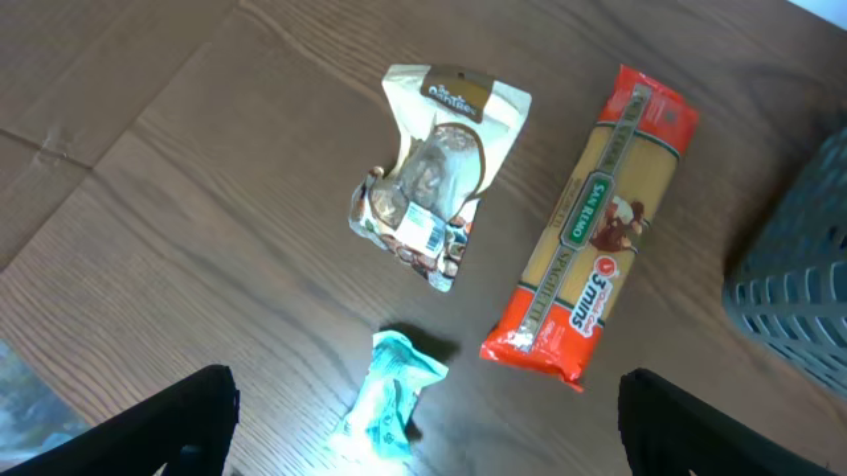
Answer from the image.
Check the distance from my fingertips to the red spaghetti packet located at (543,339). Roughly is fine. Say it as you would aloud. Three hundred fourteen millimetres.
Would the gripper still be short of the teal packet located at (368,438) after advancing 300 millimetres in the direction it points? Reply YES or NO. NO.
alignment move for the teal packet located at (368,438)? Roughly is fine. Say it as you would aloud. Fifty millimetres to the left and two hundred forty-nine millimetres down.
